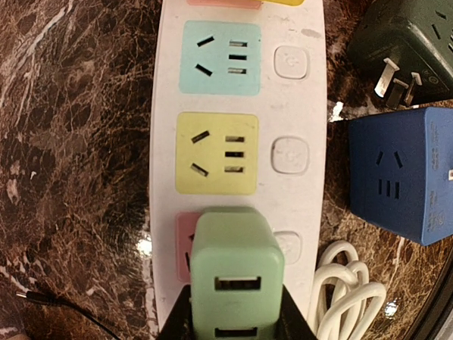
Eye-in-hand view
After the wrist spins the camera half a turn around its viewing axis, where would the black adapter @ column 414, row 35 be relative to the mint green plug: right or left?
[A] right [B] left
[B]
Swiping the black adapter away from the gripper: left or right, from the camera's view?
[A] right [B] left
[A]
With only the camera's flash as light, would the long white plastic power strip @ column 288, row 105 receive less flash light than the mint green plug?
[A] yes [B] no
[A]
